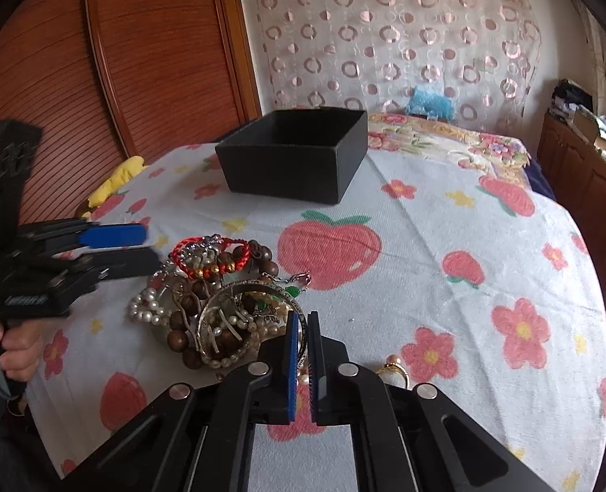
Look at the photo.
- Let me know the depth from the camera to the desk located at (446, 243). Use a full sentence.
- From the lens, the desk located at (446, 243) is about 6.9 inches away.
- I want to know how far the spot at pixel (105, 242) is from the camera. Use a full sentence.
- The spot at pixel (105, 242) has a depth from the camera of 6.3 inches.
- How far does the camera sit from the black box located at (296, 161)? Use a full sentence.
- The distance between the lens and the black box located at (296, 161) is 8.2 inches.
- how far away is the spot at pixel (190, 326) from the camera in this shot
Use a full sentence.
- The distance between the lens and the spot at pixel (190, 326) is 5.1 inches.
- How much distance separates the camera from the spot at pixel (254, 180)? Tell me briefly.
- The depth of the spot at pixel (254, 180) is 9.6 inches.
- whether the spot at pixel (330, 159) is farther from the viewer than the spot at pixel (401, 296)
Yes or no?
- Yes.
